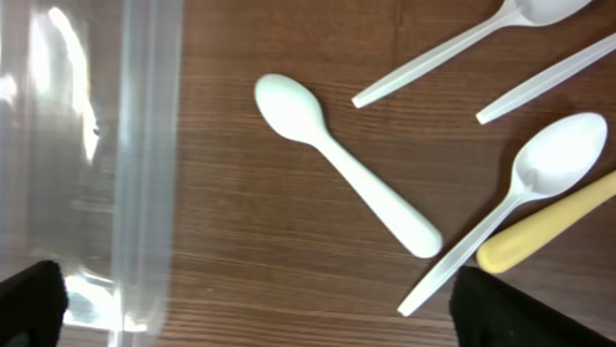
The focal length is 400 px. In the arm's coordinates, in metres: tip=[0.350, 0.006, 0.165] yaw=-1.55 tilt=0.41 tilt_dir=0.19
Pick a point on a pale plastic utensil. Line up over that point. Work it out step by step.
Pale plastic utensil: pixel (287, 101)
Going straight down, the gripper lands at: (277, 181)
Gap right in the image ~ 0.006 m
Gap up in the image ~ 0.054 m
Image right, in the arm's axes = (cos(yaw), sin(yaw)) = (cos(-1.55), sin(-1.55)) = (0.021, -1.000)
Image up, in the arm's axes = (-sin(yaw), cos(yaw)) = (1.000, 0.021)
Move = gap right * image right + gap up * image up = 0.006 * (0.021, -1.000) + 0.054 * (1.000, 0.021) = (0.054, -0.005) m
Goal = tip + move = (0.350, 0.006) + (0.054, -0.005) = (0.404, 0.001) m
Distance to move = sqrt(0.054**2 + (-0.005)**2) = 0.054 m
Lined up before moving (within 0.02 m)? 0.054 >= 0.02, so no
